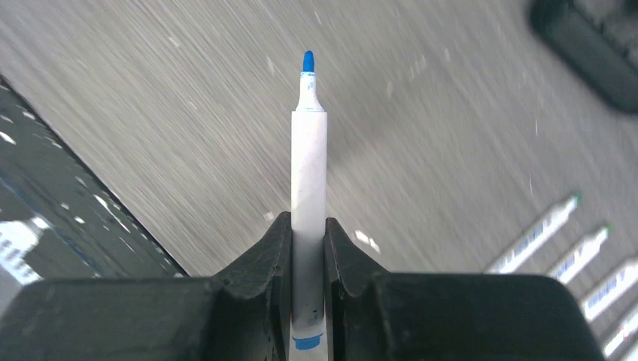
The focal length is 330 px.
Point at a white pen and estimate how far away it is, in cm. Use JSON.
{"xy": [308, 137], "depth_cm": 10.9}
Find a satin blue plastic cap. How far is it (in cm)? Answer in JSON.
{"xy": [304, 344], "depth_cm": 11.7}
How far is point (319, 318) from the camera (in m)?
0.118
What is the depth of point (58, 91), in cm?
26.1
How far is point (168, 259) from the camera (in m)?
0.296
